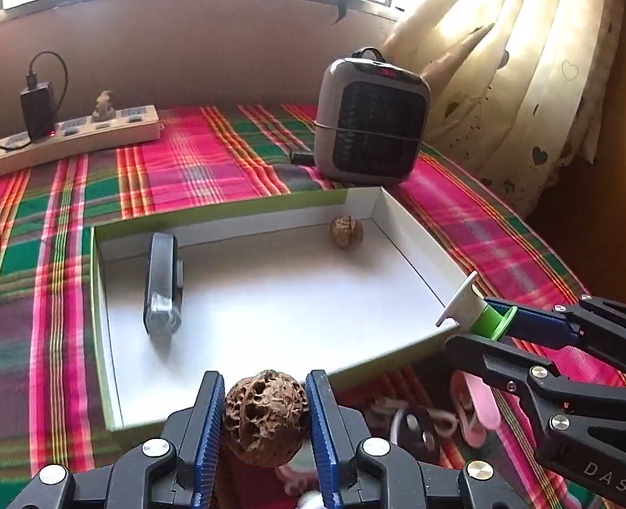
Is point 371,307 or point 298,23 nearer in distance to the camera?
point 371,307

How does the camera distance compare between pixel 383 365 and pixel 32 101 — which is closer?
pixel 383 365

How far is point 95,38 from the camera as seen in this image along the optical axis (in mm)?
385

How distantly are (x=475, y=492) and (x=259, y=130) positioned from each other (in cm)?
46.7

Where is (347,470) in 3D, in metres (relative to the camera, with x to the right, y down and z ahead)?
(0.009, 0.048, 0.068)

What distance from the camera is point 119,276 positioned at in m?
0.213

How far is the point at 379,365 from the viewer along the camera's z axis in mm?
178

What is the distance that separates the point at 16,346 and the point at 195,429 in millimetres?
175

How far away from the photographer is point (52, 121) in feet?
1.035

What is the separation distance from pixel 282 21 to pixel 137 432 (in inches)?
23.86

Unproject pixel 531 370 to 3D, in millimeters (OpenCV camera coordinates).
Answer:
(88, 42, 113)

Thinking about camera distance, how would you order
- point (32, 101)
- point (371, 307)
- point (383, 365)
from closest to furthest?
point (383, 365)
point (371, 307)
point (32, 101)

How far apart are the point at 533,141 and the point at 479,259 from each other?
67.3 cm

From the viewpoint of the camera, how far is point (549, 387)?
0.332 ft

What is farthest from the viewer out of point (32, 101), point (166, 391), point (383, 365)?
point (32, 101)

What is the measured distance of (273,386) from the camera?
10.1cm

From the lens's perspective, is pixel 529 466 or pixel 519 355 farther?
pixel 529 466

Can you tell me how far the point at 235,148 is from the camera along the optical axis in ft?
1.296

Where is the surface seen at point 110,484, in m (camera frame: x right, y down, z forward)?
(-0.041, 0.047, 0.051)

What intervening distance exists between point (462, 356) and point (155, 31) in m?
0.577

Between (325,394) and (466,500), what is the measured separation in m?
0.054

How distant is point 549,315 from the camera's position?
145 millimetres

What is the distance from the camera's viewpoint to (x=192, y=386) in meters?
0.169
